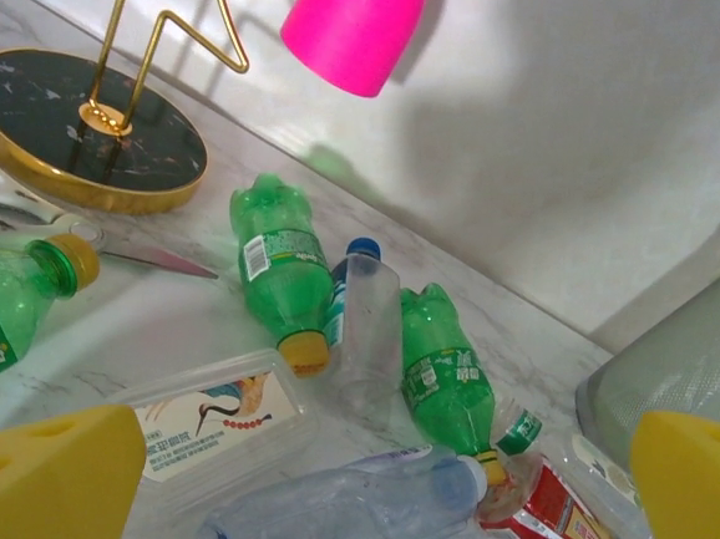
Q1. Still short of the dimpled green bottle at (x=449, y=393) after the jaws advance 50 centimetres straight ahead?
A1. No.

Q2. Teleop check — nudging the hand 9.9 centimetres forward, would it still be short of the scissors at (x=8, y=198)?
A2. Yes.

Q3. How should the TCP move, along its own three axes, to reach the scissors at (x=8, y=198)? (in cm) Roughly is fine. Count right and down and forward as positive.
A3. (-22, 2, 20)

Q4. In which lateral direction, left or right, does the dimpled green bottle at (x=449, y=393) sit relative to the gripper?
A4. right

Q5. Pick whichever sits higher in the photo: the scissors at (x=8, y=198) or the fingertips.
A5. The scissors at (x=8, y=198).

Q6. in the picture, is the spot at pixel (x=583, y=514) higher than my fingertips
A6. No.

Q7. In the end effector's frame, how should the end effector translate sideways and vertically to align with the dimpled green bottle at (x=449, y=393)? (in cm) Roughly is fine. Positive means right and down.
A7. (4, 17)

